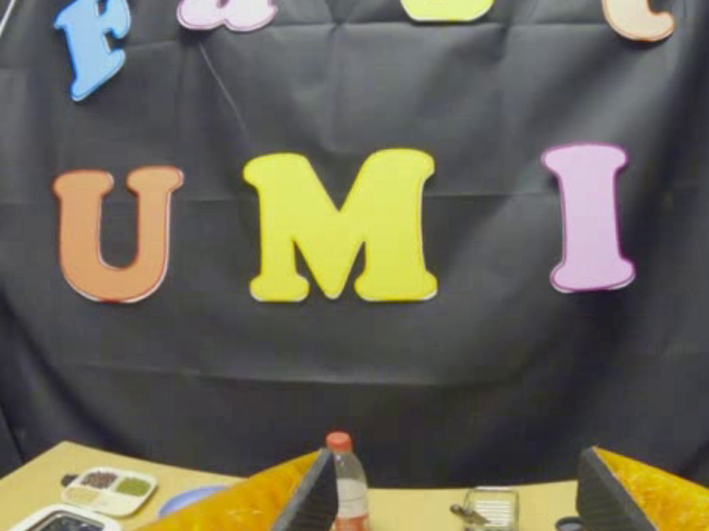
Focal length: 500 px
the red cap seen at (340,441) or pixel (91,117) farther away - Pixel (91,117).
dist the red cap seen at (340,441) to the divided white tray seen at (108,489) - 51 centimetres.
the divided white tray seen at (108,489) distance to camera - 74 centimetres.
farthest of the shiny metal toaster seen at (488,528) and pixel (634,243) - Pixel (634,243).
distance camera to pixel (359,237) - 93 centimetres.
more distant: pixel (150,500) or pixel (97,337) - Pixel (97,337).
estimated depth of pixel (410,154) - 90 centimetres.
